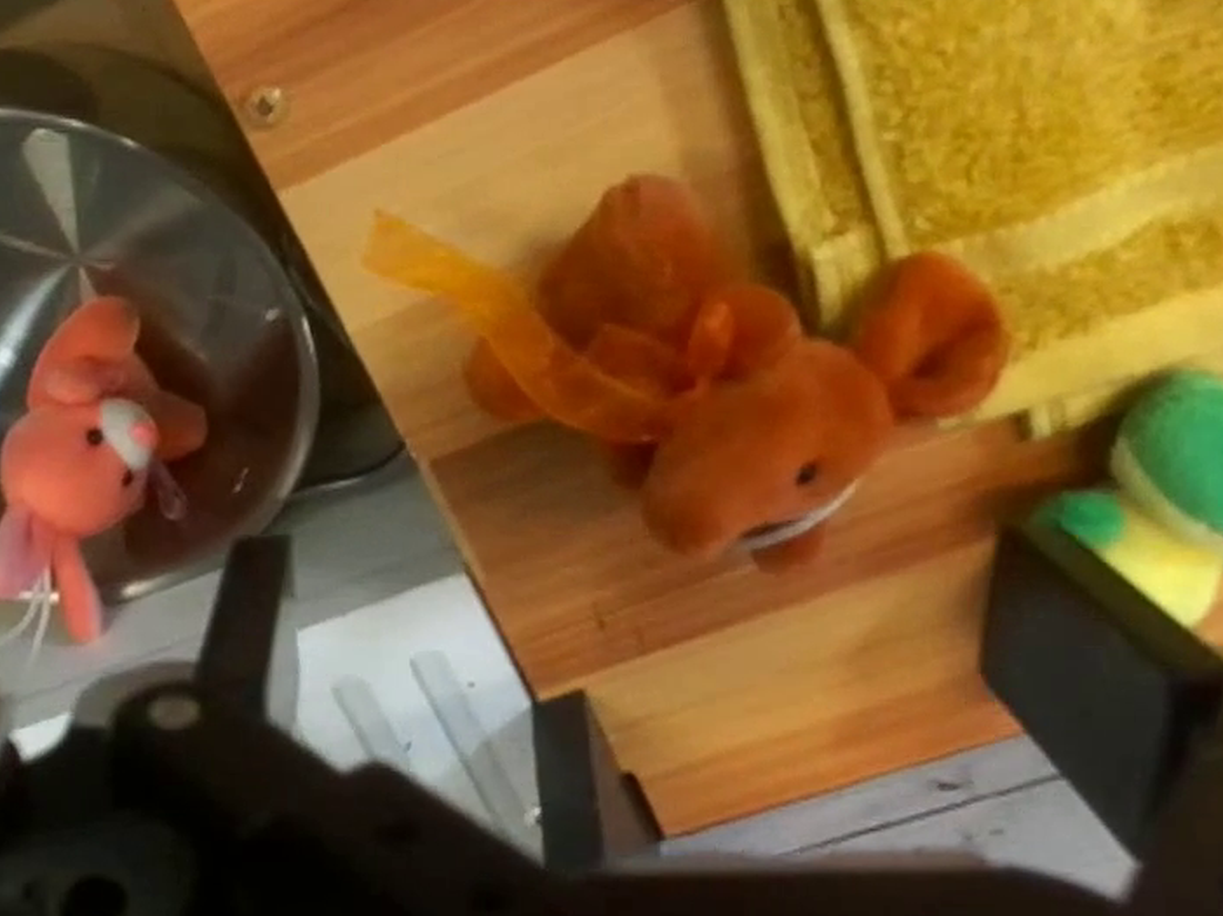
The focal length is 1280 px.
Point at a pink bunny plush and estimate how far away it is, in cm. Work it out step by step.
Location: (100, 431)
Edge pixels: (13, 598), (142, 361)
Apparent size = √((142 − 13)² + (598 − 361)²) = 270 px
True size ≈ 6.6 cm
Distance = focal length × true size ÷ apparent size = 1280 × 6.6 ÷ 270 = 31.3 cm
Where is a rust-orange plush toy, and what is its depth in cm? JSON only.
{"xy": [657, 352], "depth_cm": 20.0}
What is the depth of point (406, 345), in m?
0.240
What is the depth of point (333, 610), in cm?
27.5
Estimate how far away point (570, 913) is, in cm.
8.1
